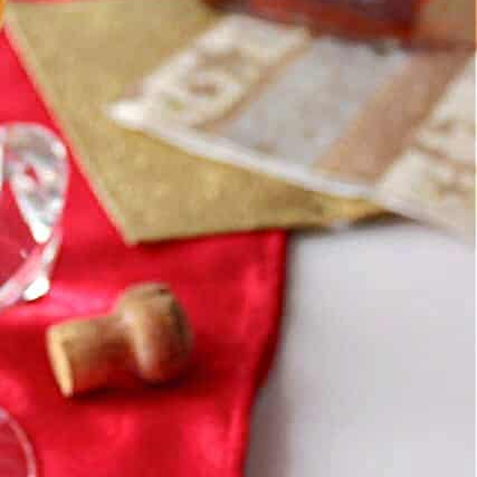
camera to the champagne cork at <123, 343> distance pls
(Unit: millimeters) 619 millimeters.
